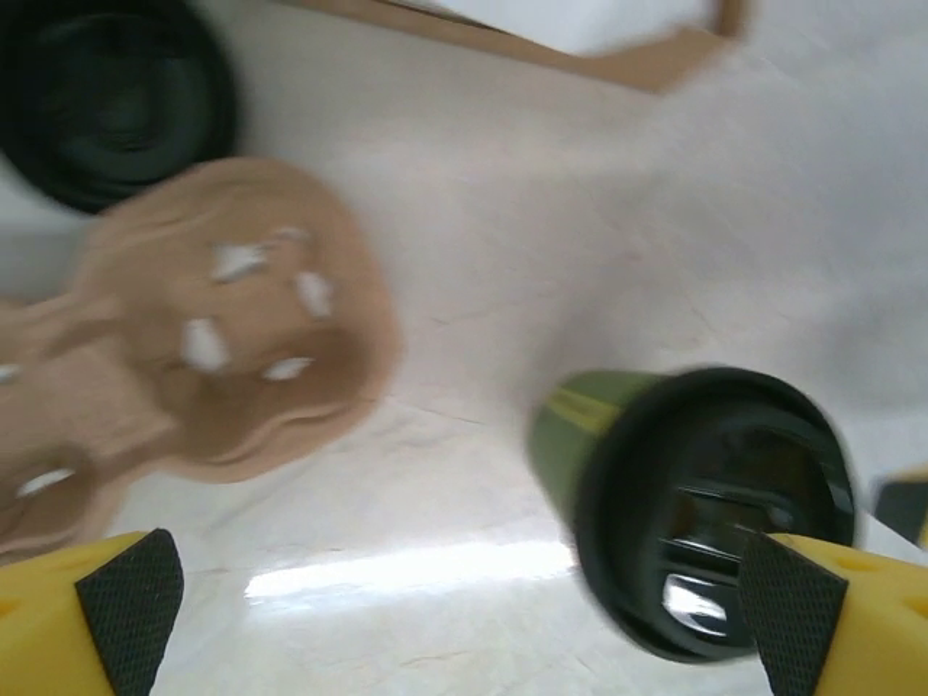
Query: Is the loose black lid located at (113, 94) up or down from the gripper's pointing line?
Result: up
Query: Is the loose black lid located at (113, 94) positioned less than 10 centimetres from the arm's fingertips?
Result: nope
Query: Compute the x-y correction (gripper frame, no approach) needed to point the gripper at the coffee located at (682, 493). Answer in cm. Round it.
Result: 6 centimetres right, 3 centimetres down
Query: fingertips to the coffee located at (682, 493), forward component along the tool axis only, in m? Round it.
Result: 0.05 metres
